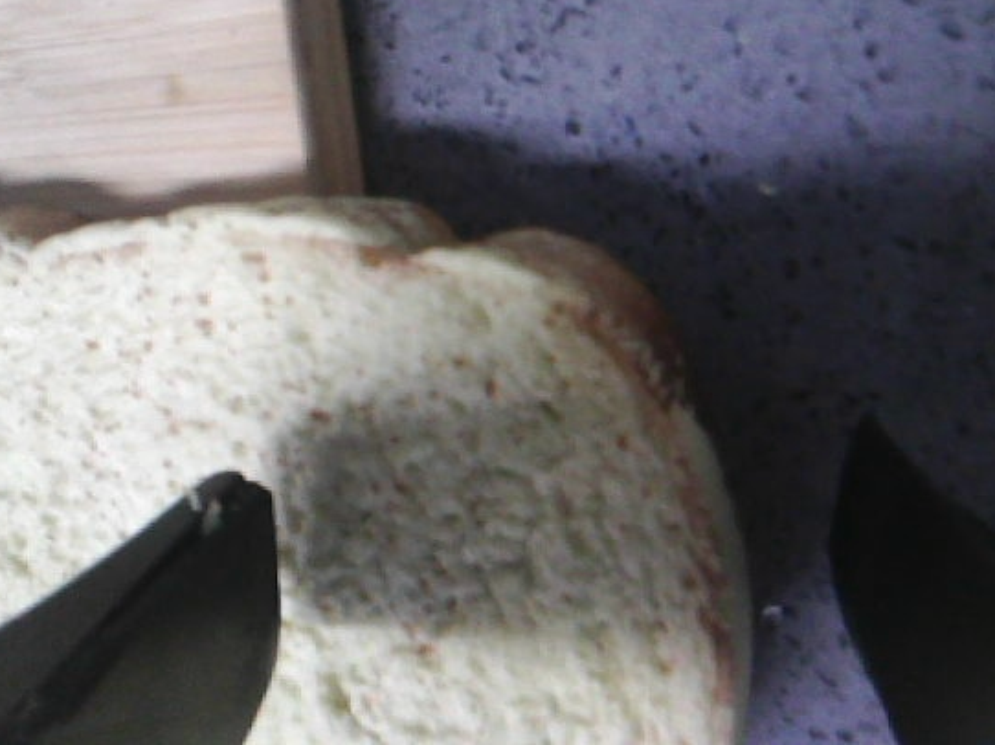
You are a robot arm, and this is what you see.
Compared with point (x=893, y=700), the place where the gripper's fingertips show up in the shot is higher.
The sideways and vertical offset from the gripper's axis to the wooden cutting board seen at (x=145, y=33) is 0.065 meters left and 0.057 meters up.
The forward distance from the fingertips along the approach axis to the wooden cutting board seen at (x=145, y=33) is 0.051 meters.
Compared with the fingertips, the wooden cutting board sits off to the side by 0.065 meters left.
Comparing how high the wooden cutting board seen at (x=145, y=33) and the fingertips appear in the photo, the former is higher.
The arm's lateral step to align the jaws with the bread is 0.006 meters left.
